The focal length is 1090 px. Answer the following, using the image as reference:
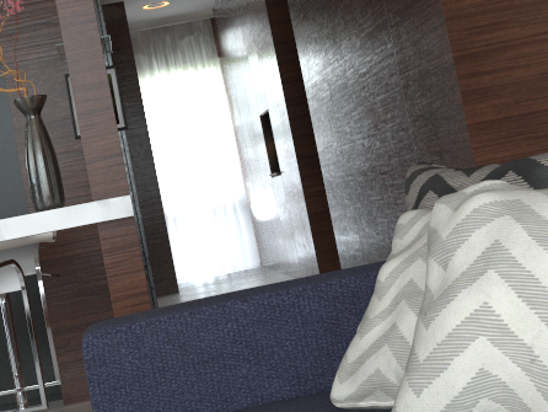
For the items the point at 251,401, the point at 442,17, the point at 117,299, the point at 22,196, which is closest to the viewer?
the point at 251,401

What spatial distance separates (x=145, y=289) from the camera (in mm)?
3110

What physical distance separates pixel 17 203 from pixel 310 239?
3.10 m

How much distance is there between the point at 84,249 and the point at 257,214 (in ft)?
18.8

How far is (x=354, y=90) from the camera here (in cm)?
515

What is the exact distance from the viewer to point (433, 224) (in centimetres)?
162

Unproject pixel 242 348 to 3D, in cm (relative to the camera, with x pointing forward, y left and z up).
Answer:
(209, 6, -27)

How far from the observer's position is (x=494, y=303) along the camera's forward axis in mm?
1417

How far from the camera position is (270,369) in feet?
6.90

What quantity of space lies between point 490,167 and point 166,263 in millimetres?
7433

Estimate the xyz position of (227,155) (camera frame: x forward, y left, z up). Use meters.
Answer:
(10.64, 0.45, 0.50)

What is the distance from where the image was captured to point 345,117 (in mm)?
5462

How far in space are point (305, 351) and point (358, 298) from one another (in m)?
0.14

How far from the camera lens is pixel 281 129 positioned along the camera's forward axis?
7610 millimetres

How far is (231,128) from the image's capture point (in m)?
10.6

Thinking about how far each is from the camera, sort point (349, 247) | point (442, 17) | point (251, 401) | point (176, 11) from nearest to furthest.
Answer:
1. point (251, 401)
2. point (442, 17)
3. point (349, 247)
4. point (176, 11)

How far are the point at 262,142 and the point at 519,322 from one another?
24.4 feet

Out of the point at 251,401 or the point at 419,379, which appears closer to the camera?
the point at 419,379

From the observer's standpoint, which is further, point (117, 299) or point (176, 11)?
point (176, 11)

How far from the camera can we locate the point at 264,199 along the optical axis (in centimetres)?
936

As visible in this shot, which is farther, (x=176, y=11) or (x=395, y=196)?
(x=176, y=11)

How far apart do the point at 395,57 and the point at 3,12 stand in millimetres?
1624

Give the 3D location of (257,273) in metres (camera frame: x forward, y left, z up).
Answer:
(9.75, 0.15, -0.60)
